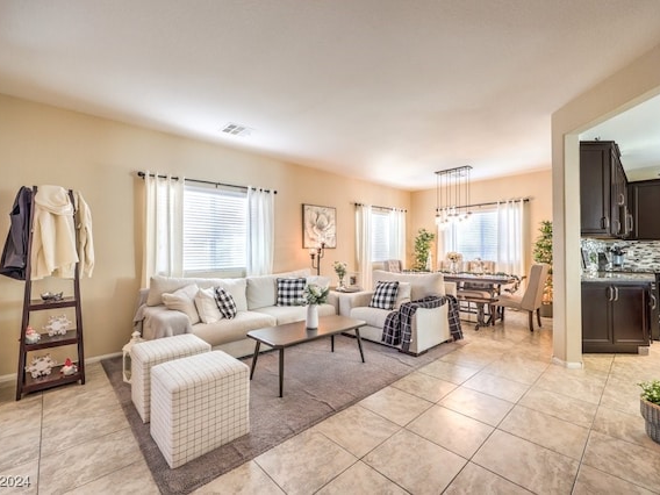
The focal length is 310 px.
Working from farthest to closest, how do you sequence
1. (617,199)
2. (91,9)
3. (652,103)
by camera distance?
(617,199) → (652,103) → (91,9)

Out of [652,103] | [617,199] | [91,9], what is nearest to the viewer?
[91,9]

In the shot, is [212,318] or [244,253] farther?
[244,253]

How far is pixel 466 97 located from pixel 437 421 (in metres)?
2.87

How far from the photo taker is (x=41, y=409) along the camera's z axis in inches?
99.0

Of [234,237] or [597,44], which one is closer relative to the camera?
[597,44]

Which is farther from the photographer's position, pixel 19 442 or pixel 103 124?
pixel 103 124

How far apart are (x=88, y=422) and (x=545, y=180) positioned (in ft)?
23.7

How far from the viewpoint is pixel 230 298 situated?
3779 mm

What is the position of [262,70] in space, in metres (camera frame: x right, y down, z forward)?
(-0.56, -1.46, 2.58)

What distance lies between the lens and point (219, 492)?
5.44 ft

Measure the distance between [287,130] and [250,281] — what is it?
207cm

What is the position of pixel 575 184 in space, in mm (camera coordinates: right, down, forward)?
(2586, -666, 3237)

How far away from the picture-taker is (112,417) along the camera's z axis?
94.2 inches

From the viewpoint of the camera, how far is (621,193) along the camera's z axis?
163 inches

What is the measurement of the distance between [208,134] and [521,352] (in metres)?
4.73

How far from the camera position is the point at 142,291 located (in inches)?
144

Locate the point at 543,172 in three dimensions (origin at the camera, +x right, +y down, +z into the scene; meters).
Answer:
(4.02, -1.41, 5.82)

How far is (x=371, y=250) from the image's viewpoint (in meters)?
6.79

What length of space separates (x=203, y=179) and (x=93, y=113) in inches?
52.5

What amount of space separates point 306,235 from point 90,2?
4.00 m

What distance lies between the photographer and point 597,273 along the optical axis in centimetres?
415

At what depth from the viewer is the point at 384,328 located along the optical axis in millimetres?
3898
